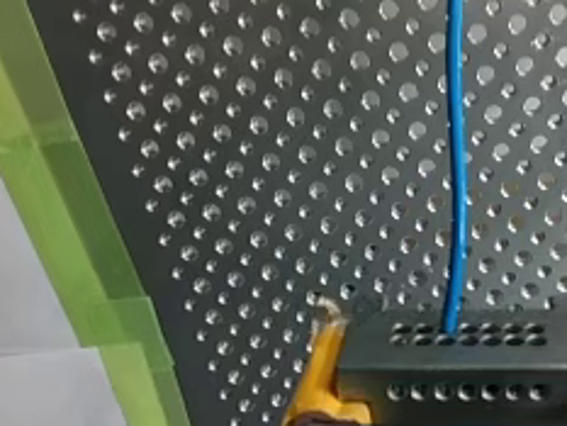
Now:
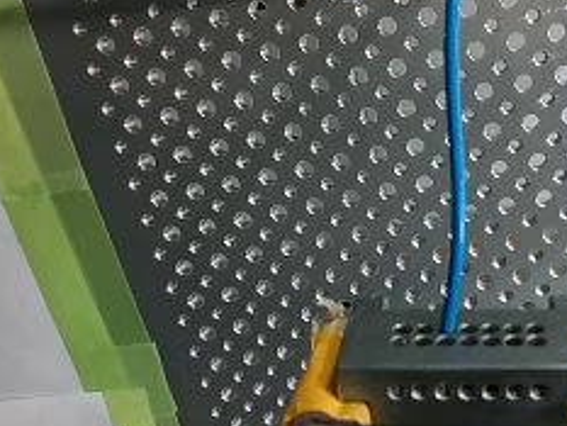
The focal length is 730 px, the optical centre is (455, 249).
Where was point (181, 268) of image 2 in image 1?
[173, 220]
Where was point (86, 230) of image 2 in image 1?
[76, 182]
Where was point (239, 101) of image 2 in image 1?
[228, 46]
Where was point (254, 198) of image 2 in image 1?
[245, 147]
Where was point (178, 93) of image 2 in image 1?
[166, 39]
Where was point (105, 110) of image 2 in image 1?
[93, 58]
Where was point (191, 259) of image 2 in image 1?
[183, 210]
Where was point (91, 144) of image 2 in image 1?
[79, 93]
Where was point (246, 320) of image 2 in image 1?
[241, 272]
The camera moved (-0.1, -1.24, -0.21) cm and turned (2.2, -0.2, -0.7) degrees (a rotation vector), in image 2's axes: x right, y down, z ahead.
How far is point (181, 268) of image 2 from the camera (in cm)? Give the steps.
Match in image 1: (173, 220)
Lens distortion: small
Without the rotation = (173, 220) rotated by (-2.2, 0.2, 0.7) degrees = (176, 245)
Disparity in y = 245 - 268 = -23 px
Pixels from centre = 245 - 249 = -4 px
Depth = (focal length * move down - pixels from centre * move ahead) / disparity = (730 * (-1.24) - (-4) * (-0.21)) / (-23) = (-905.2 - 0.84) / (-23) = -906.04 / (-23) = 39.4 cm
